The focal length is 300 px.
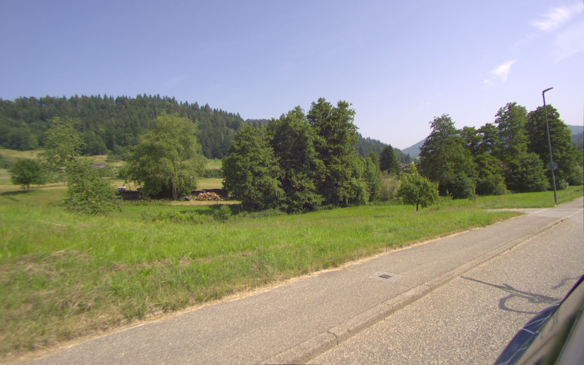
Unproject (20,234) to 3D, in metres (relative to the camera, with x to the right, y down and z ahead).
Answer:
(-3.66, 0.72, 4.12)

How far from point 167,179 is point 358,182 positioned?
1568 inches

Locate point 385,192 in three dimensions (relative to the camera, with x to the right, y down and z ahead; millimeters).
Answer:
(19146, 2571, 59187)

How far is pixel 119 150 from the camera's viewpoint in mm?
68132

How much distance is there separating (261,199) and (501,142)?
2375 inches

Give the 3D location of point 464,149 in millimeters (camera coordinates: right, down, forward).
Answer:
(38079, -6100, 65358)

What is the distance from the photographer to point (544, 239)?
25.6 feet

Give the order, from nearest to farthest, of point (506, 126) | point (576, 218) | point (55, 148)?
point (576, 218) < point (55, 148) < point (506, 126)

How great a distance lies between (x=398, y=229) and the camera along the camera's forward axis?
861 centimetres

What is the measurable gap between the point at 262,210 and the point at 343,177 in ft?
49.8

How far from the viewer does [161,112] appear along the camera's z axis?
6685 centimetres

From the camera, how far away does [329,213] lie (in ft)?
147

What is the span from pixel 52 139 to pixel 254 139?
25800mm

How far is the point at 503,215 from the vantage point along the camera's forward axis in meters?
11.7

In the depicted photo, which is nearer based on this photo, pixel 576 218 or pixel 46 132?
pixel 576 218

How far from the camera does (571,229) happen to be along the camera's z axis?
9517 millimetres

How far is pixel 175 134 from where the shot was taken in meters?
66.7

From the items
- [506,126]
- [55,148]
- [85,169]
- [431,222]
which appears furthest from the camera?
[506,126]

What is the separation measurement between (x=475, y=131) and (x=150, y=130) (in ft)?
251

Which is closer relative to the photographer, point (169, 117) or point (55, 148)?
point (55, 148)

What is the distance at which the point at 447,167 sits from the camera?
207ft

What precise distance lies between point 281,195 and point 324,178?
1202 centimetres

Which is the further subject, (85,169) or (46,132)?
(85,169)
